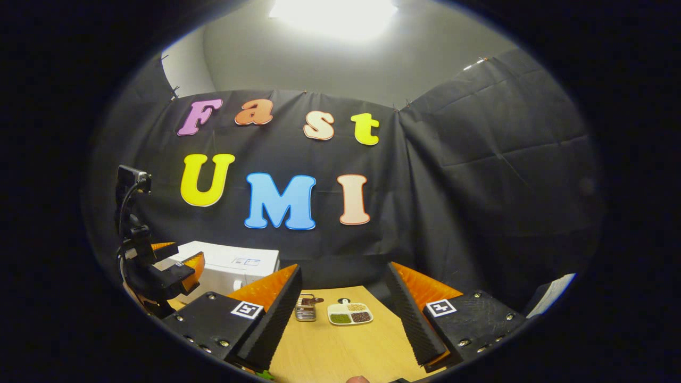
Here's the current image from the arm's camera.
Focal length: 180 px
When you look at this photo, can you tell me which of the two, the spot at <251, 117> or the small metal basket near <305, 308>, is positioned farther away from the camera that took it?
The spot at <251, 117>.
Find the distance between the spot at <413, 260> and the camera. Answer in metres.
About 0.880 m.
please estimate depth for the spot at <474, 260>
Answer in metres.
About 0.606 m.
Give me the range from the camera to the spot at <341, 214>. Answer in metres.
About 0.860 m.
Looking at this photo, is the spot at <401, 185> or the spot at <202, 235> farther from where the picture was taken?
The spot at <401, 185>.
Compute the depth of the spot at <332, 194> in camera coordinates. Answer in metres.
About 0.870 m.
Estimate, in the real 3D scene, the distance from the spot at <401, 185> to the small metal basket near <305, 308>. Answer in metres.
About 0.871 m.
